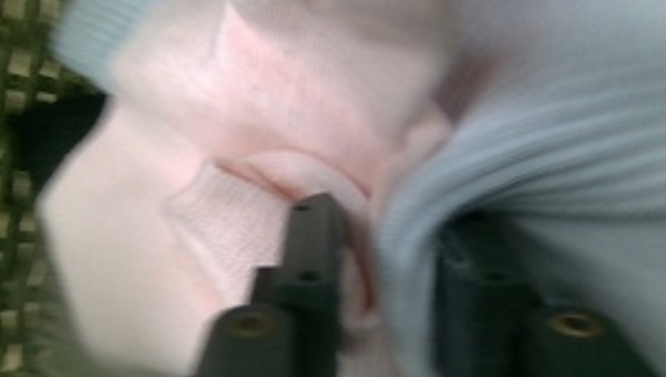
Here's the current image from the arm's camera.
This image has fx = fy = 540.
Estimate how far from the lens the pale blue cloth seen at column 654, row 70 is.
Estimated at 3.3 in.
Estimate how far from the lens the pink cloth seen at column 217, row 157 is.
Estimated at 4.8 in.
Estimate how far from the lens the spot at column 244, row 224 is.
Estimated at 4.6 in.
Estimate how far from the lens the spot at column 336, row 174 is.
Estimated at 4.1 in.
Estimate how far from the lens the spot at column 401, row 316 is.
Estimated at 3.7 in.
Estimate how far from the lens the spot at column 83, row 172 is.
Estimated at 5.6 in.
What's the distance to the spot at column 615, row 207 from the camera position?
Close to 3.5 in.
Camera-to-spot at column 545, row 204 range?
Approximately 3.6 in.
